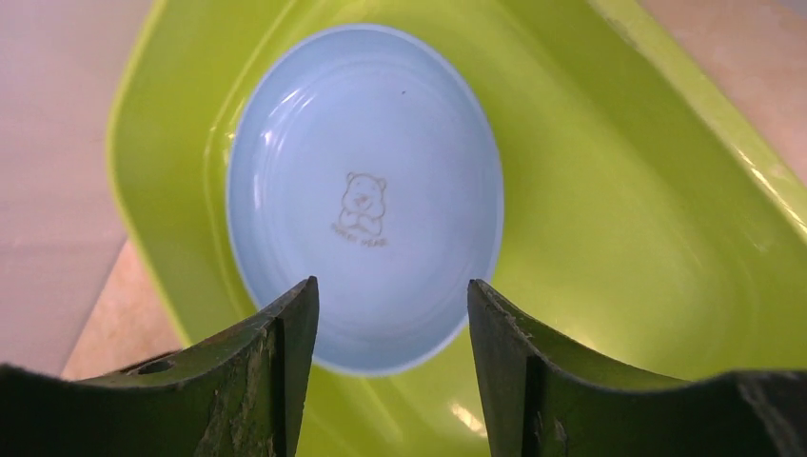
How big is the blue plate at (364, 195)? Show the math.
Actual size ≈ 19.7 cm
Opposite edges: (364, 24), (364, 374)
Apparent size = 374 − 24 = 350 px
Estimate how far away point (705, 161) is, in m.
0.141
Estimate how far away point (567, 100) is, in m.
0.208
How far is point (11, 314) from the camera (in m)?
0.390
